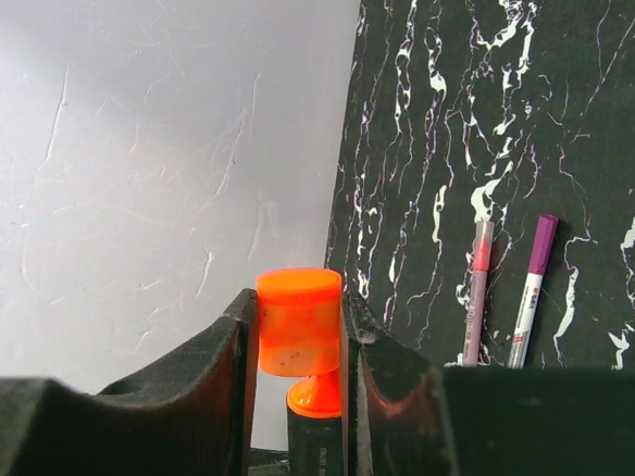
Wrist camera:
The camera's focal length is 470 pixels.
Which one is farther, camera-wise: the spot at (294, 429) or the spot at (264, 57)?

the spot at (264, 57)

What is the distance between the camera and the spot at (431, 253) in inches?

around 17.0 inches

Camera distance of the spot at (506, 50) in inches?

around 14.9 inches

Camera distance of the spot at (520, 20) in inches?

around 14.6 inches

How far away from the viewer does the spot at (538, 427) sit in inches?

around 1.2 inches

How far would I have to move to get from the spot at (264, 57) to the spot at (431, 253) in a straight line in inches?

around 13.4 inches

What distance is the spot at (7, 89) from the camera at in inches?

around 19.1 inches

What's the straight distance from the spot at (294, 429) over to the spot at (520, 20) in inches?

around 14.0 inches

